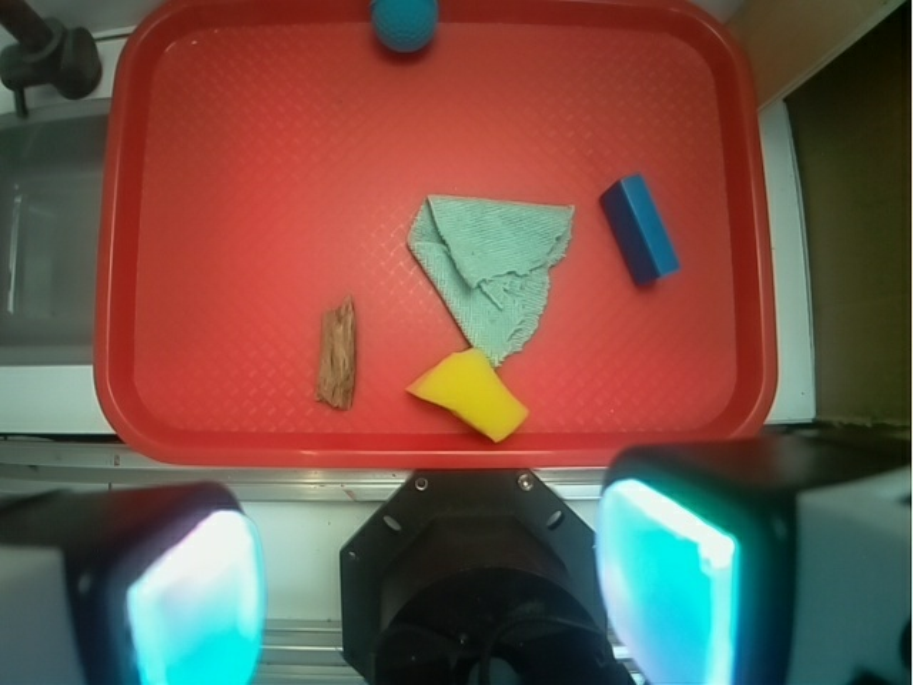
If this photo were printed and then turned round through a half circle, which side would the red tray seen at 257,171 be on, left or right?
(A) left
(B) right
B
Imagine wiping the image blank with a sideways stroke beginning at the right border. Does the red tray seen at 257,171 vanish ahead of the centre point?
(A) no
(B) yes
A
